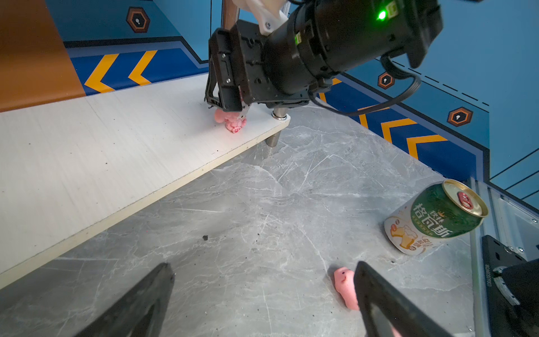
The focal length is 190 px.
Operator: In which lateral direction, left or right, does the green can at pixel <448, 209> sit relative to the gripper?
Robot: right
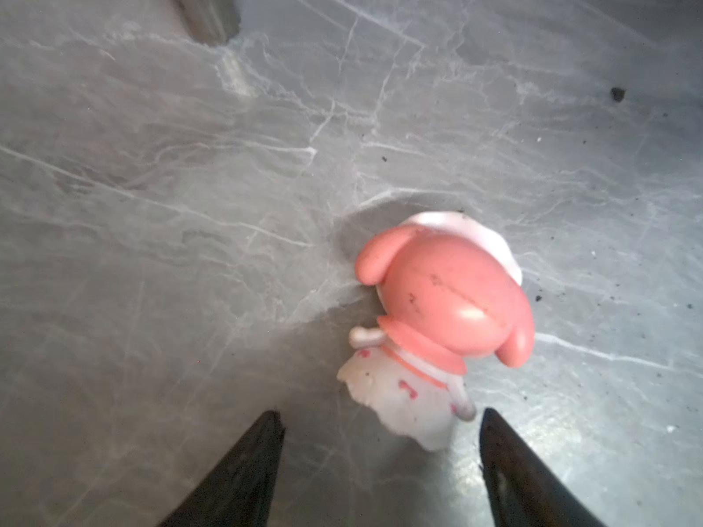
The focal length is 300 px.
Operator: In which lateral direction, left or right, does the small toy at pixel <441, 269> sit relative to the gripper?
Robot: right
